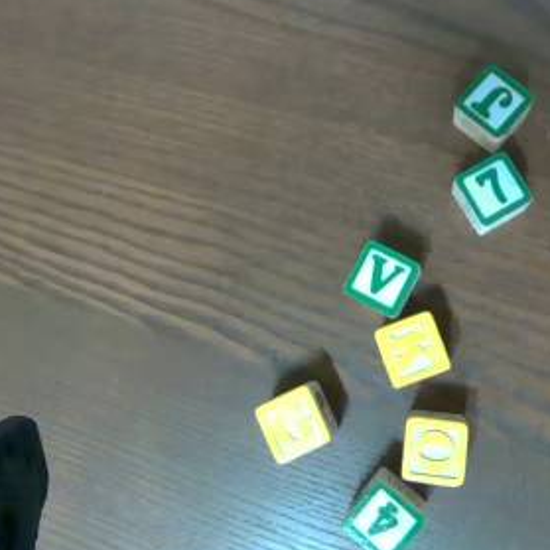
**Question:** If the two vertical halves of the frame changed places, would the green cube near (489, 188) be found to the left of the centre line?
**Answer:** yes

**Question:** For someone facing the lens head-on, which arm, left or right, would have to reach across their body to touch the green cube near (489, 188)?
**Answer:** right

